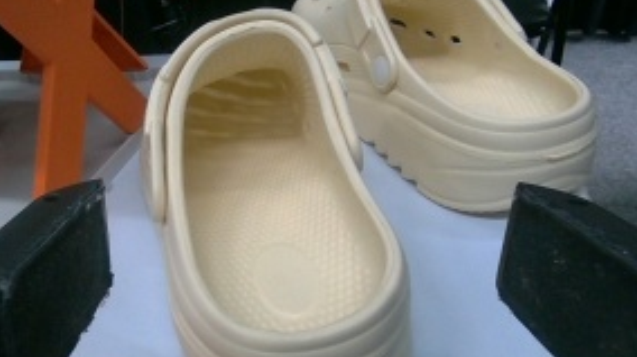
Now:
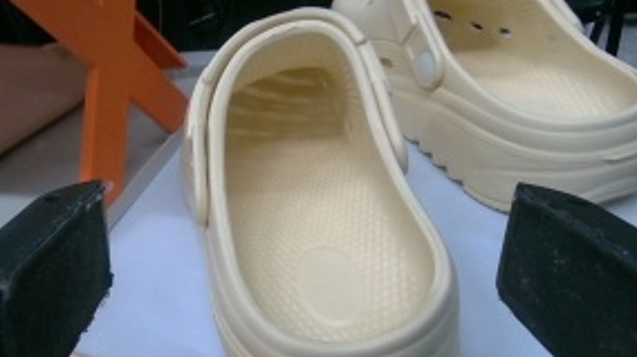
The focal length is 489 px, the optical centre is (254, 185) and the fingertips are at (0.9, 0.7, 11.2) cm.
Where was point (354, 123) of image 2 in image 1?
[312, 123]
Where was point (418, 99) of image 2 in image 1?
[374, 102]
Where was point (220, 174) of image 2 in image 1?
[178, 170]
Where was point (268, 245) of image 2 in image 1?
[225, 242]
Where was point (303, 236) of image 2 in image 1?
[261, 233]
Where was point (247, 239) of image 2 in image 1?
[205, 236]
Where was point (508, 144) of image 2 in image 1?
[458, 145]
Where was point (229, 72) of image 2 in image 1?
[188, 69]
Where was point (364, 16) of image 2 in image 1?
[322, 21]
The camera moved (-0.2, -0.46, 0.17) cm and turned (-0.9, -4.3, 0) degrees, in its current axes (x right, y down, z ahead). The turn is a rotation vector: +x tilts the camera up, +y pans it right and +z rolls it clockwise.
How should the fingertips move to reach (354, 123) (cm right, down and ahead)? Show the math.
Match in image 1: (312, 123)
Lens distortion: small
With the camera's turn undone = (312, 123) rotated by (0.9, 4.3, 0) degrees = (350, 114)
Parallax in y = 114 − 123 = -9 px, too small to triangulate
Depth by eye ≈ 23.4 cm
Right of the camera = (x − centre x) × depth ÷ focal length = (354 − 254) × 23.4 ÷ 489 = 4.8 cm
Down from the camera = (y − centre y) × depth ÷ focal length = (123 − 185) × 23.4 ÷ 489 = -3.0 cm
Offset = (right, down, depth) − fingertips = (4.8, -3.0, 23.4) − (0.9, 0.7, 11.2) = (3.9, -3.7, 12.2) cm
Between the fingers? no
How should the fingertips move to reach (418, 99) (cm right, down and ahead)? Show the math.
Match in image 1: (374, 102)
Lens distortion: small
With the camera's turn undone = (374, 102) rotated by (0.9, 4.3, 0) degrees = (414, 92)
Parallax in y = 92 − 99 = -7 px, too small to triangulate
Depth by eye ≈ 28.5 cm
Right of the camera = (x − centre x) × depth ÷ focal length = (418 − 254) × 28.5 ÷ 489 = 9.6 cm
Down from the camera = (y − centre y) × depth ÷ focal length = (99 − 185) × 28.5 ÷ 489 = -5.0 cm
Offset = (right, down, depth) − fingertips = (9.6, -5.0, 28.5) − (0.9, 0.7, 11.2) = (8.7, -5.7, 17.3) cm
Between the fingers? no
